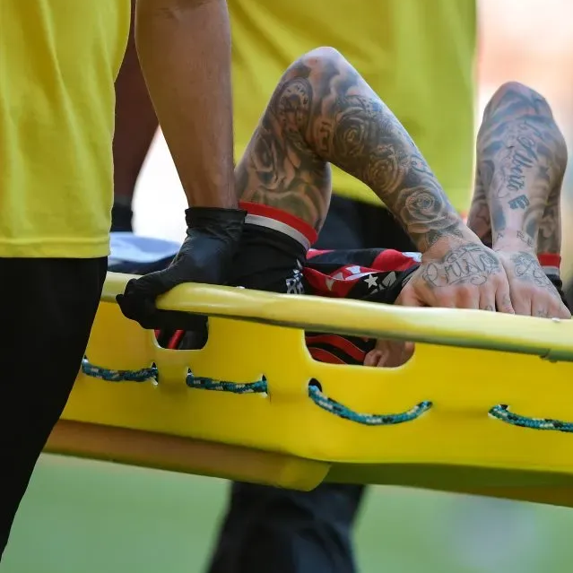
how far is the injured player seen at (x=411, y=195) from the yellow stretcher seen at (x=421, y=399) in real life 0.34 m
